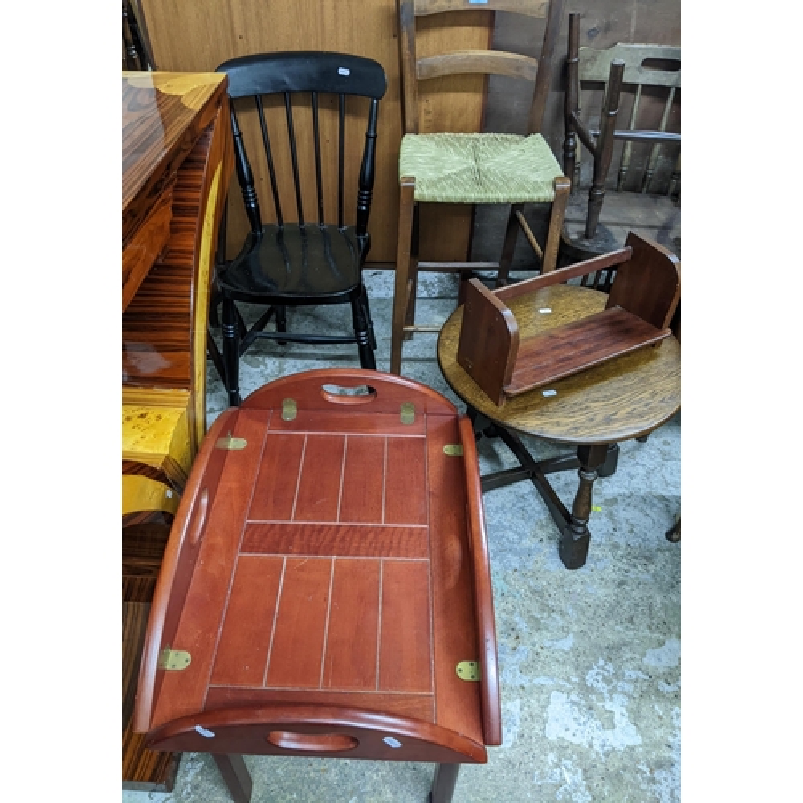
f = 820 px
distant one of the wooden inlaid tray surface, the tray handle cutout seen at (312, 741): the wooden inlaid tray surface
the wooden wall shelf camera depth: 1.5 m
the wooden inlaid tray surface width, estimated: 0.5 m
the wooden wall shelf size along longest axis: 0.4 m
